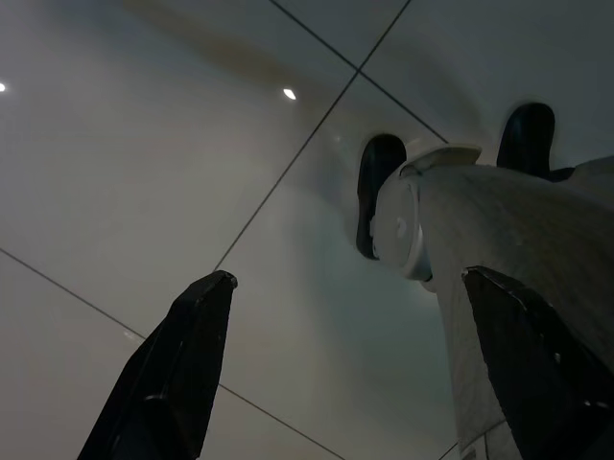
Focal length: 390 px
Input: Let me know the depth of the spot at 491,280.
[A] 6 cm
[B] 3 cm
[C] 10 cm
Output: [C] 10 cm
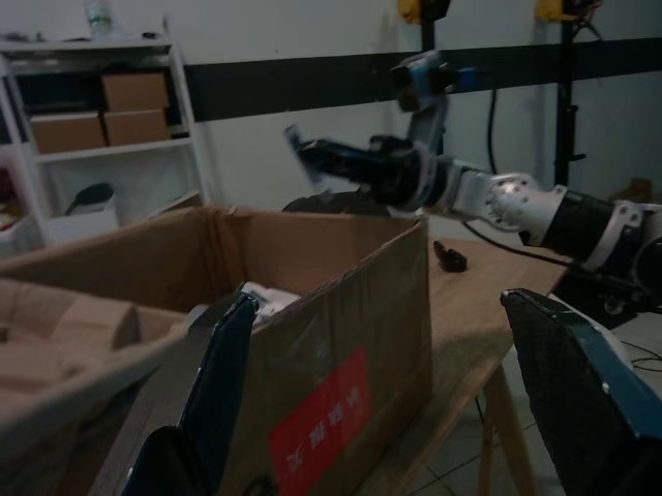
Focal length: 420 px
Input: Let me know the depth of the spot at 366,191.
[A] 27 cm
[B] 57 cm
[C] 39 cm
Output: [C] 39 cm
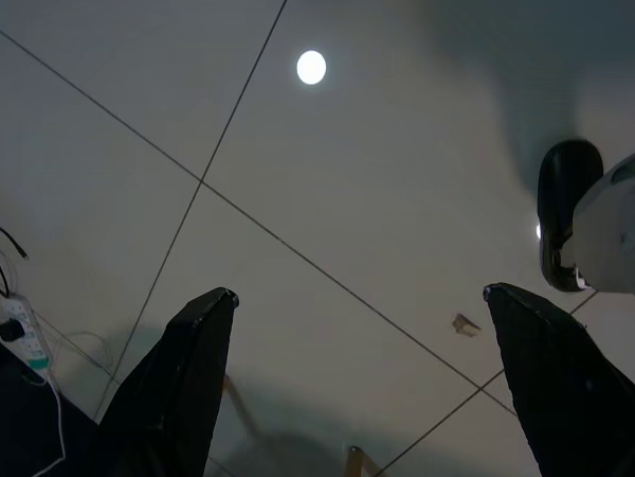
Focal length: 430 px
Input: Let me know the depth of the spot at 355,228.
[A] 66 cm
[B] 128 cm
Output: [A] 66 cm
